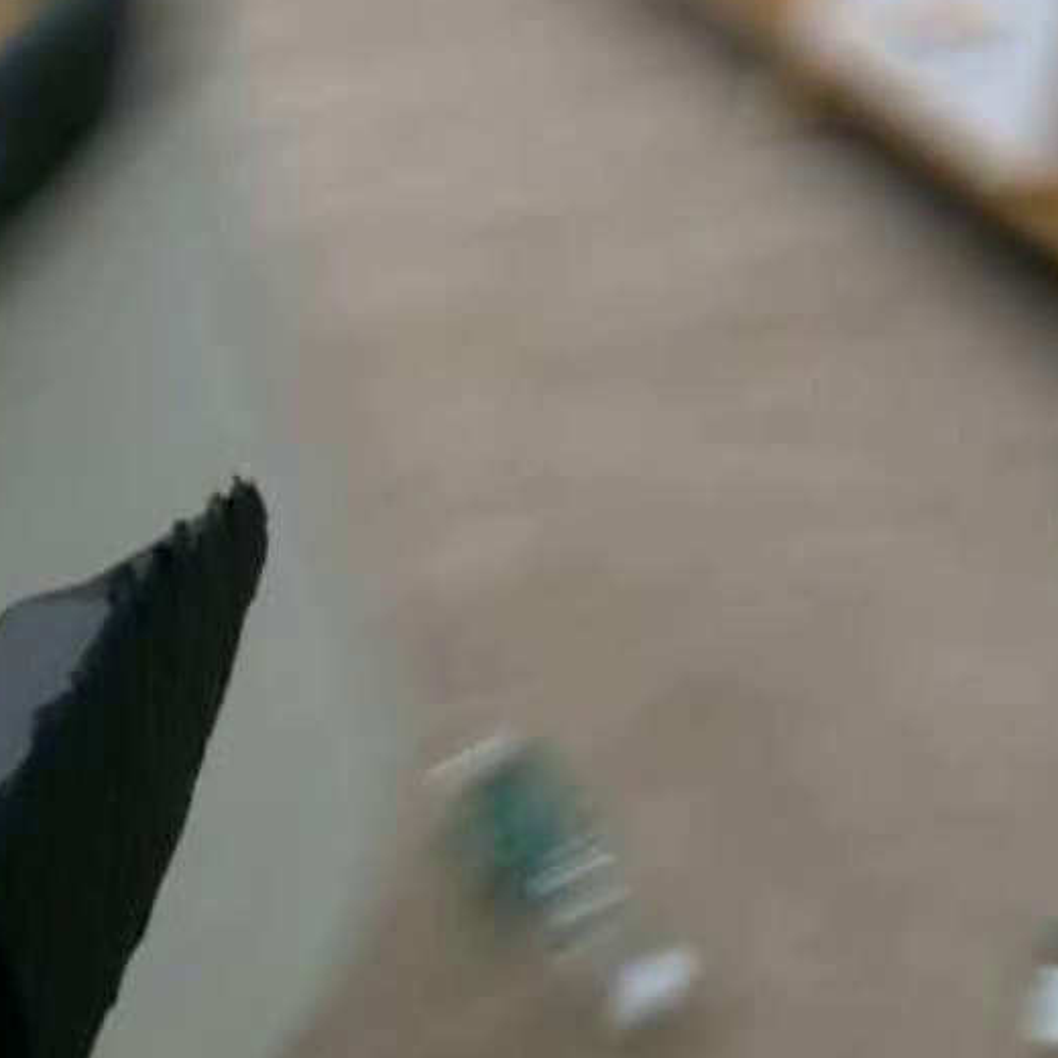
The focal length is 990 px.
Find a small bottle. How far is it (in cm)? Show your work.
Pixel: (527, 837)
Edges: (517, 918), (609, 852)
Size in pixels = sqrt((609 - 517)^2 + (918 - 852)^2) = 113 px
Real size ≈ 7.0 cm
Depth = focal length * real size / size in pixels = 990 * 7.0 / 113 = 61.3 cm
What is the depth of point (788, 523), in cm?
92.0
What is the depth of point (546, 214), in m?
1.24
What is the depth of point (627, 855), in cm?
66.7
